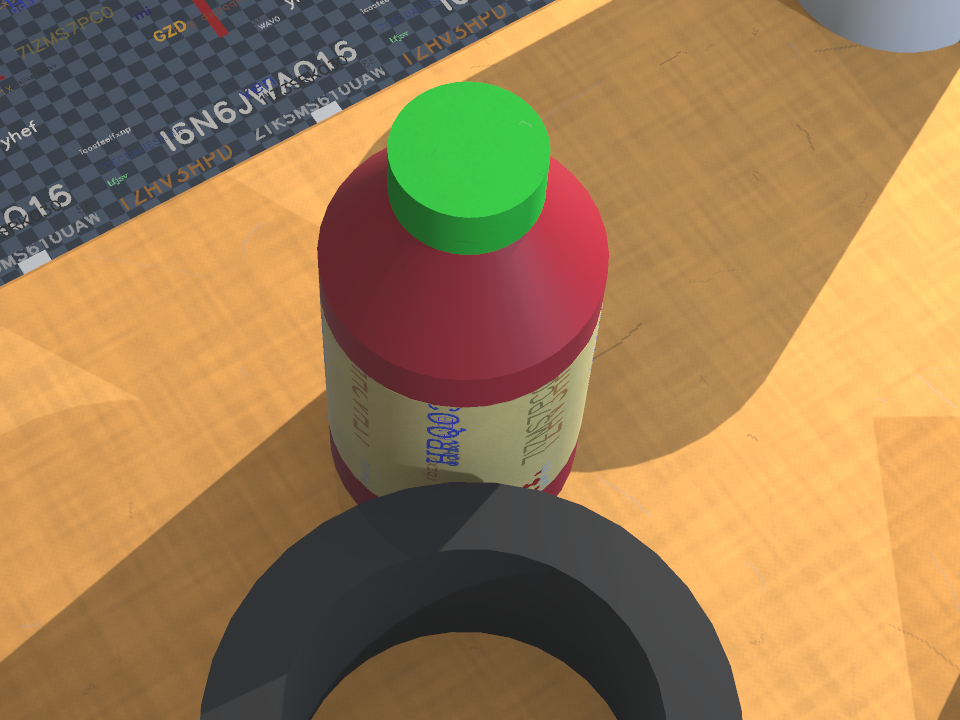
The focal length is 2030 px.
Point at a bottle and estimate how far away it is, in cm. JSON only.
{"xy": [459, 301], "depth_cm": 38.2}
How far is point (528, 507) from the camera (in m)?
0.416
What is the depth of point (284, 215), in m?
0.503
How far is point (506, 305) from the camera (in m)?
0.384
